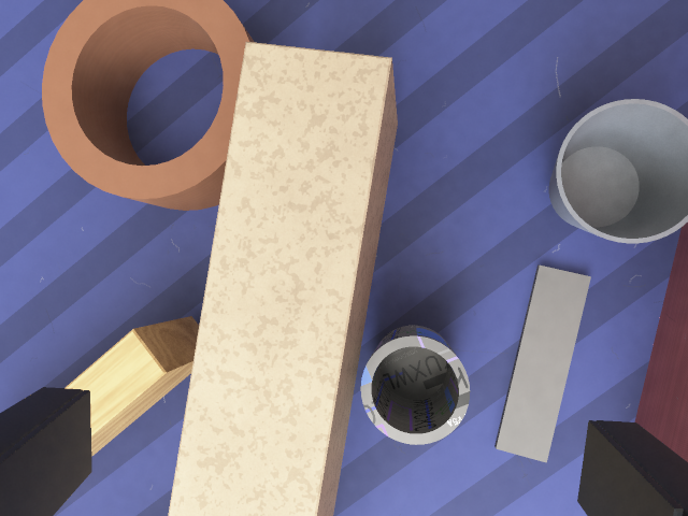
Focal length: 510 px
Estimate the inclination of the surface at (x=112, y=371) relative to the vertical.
approx. 90°
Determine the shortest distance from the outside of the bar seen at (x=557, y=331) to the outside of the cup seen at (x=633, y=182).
approx. 22 mm
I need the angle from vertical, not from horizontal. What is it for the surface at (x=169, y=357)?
approx. 0°
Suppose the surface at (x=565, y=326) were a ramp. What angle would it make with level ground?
approx. 0°
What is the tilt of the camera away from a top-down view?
approx. 7°
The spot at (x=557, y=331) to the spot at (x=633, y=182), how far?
approx. 82 mm
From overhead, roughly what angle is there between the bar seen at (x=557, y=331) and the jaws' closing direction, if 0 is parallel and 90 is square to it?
approx. 80°
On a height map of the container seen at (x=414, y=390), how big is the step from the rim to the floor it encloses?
approx. 52 mm
